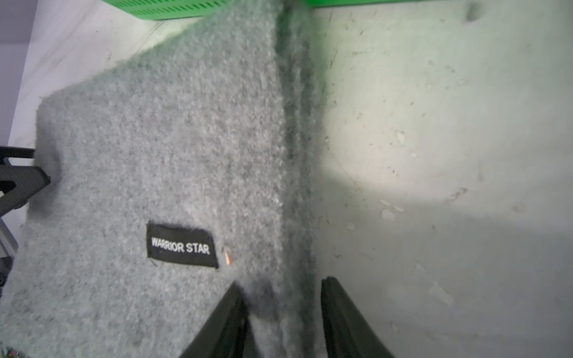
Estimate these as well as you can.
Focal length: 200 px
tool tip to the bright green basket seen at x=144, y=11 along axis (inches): 6.3
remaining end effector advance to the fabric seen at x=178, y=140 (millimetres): 36
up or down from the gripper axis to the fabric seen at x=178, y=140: up
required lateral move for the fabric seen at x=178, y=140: left
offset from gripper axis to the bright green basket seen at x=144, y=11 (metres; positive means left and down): (+0.128, -0.132)
